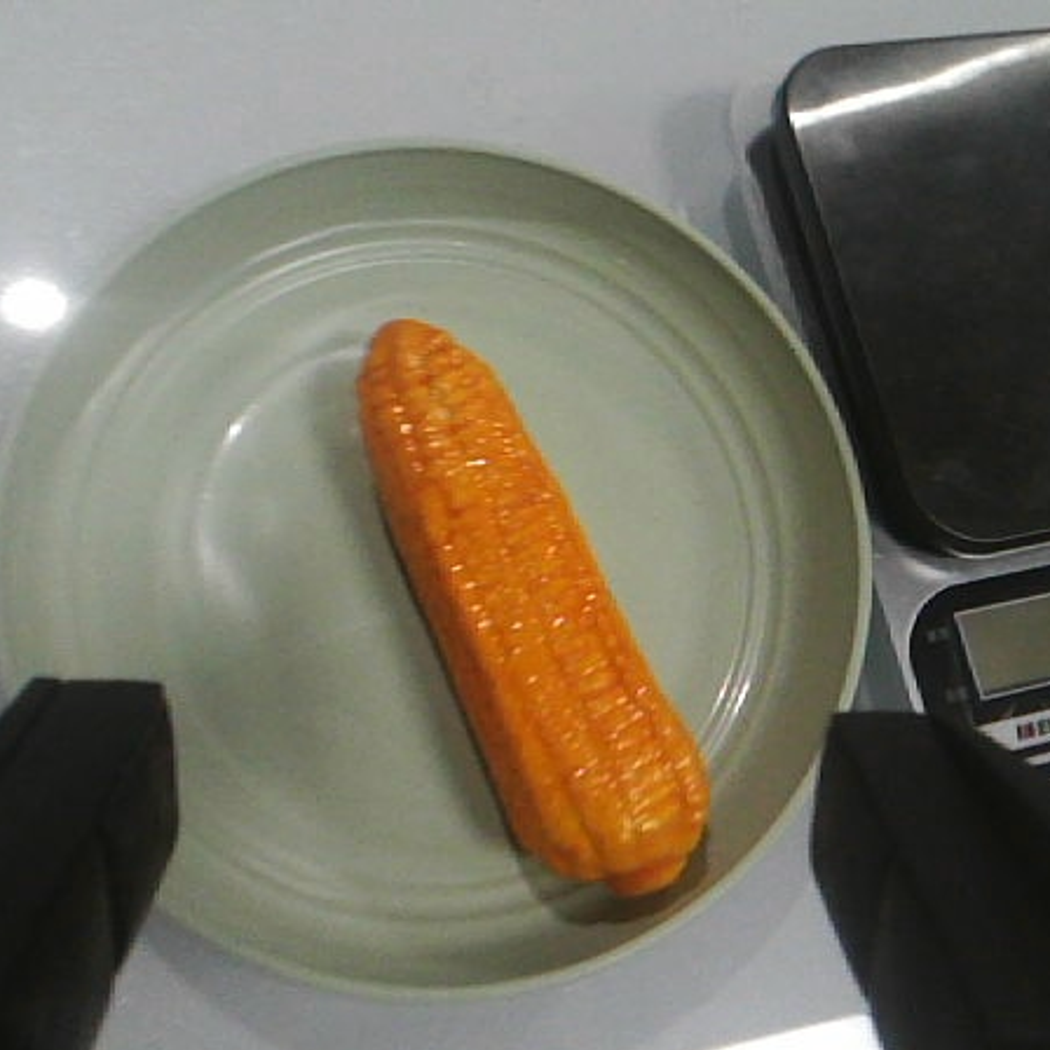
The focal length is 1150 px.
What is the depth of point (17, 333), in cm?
28.4
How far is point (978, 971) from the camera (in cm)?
7.5
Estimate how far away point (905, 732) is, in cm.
10.0
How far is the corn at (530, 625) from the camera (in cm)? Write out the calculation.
True span ≈ 13.4 cm
Edges: (396, 322), (649, 892)
Apparent span = √((649 − 396)² + (892 − 322)²) = 624 px
Distance = focal length × true span / apparent span = 1150 × 13.4 / 624 = 24.7 cm
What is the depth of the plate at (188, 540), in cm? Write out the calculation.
True span ≈ 19.3 cm
Edges: (195, 212), (682, 917)
Apparent span = √((682 − 195)² + (917 − 212)²) = 857 px
Distance = focal length × true span / apparent span = 1150 × 19.3 / 857 = 25.9 cm
